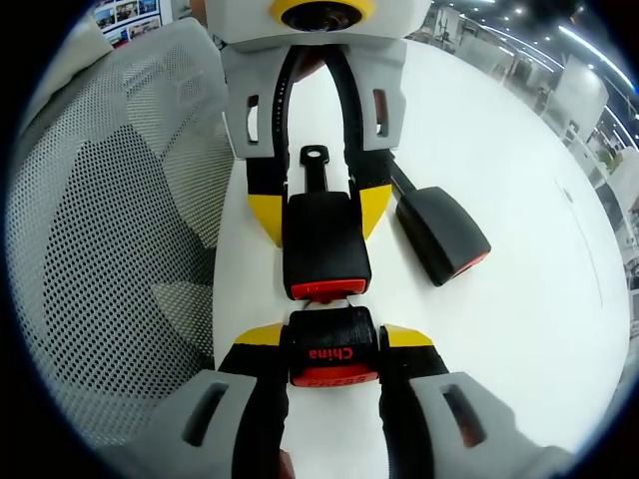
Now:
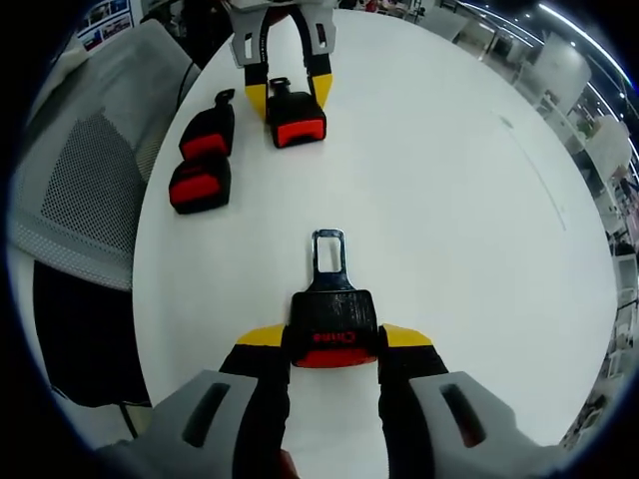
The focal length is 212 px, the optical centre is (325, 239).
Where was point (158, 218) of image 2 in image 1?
hidden
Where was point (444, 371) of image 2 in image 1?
on the gripper
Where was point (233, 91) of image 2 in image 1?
[326, 147]
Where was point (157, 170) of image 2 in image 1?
[231, 282]
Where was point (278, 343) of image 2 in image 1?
on the gripper
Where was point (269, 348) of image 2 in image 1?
on the gripper
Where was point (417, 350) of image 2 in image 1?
on the gripper
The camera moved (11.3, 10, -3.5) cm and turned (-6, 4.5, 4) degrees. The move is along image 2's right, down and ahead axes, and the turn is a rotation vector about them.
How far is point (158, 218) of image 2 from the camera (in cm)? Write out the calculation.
In image 1: hidden, so can't triangulate
Depth ~ 15.1 cm
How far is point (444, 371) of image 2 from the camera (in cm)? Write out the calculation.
In image 1: it moves with the camera, so can't triangulate
Depth ~ 6.0 cm
